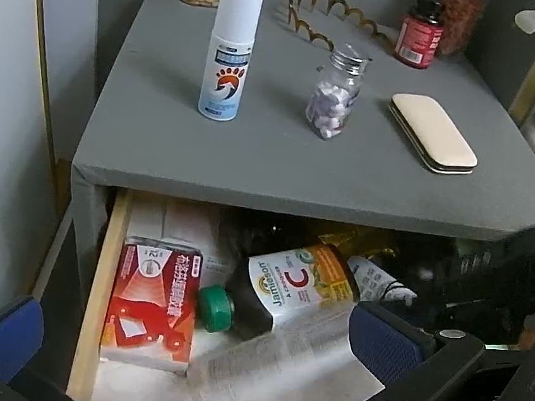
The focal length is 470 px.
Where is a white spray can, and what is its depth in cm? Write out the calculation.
Pixel: (229, 47)
Endpoints: (209, 43), (252, 53)
Span in the image = √((252 − 209)² + (53 − 43)²) = 44 px
Actual span ≈ 3.6 cm
Distance = focal length × actual span ÷ span in the image = 470 × 3.6 ÷ 44 = 38.5 cm
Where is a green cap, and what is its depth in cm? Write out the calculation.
Pixel: (215, 309)
Endpoints: (215, 285), (215, 331)
Span in the image = 331 − 285 = 46 px
Actual span ≈ 4.0 cm
Distance = focal length × actual span ÷ span in the image = 470 × 4.0 ÷ 46 = 40.9 cm
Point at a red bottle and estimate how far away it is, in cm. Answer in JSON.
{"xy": [422, 31], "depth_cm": 52.9}
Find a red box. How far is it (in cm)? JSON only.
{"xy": [150, 300], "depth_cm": 40.7}
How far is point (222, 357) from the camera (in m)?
0.39
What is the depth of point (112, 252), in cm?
39.5
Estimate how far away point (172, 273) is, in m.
0.43
